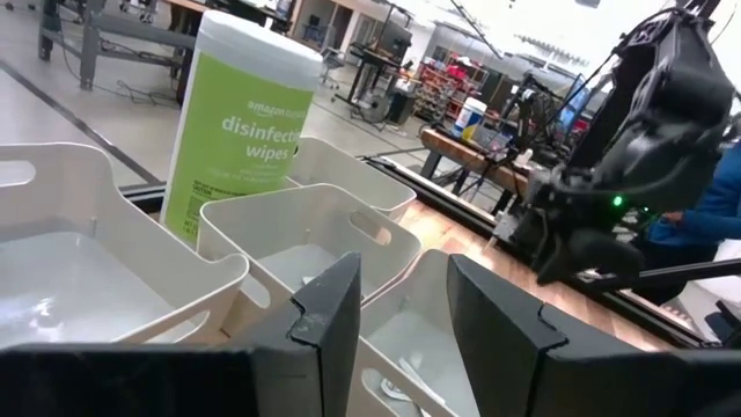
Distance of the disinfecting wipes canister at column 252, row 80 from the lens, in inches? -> Estimated at 11.5 inches.
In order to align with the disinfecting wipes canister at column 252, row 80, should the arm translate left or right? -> Left, that's it.
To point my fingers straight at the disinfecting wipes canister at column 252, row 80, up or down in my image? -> Go up to aim at the disinfecting wipes canister at column 252, row 80.
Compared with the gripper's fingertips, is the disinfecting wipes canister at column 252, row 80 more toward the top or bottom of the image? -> The disinfecting wipes canister at column 252, row 80 is closer to the top edge than the gripper's fingertips.
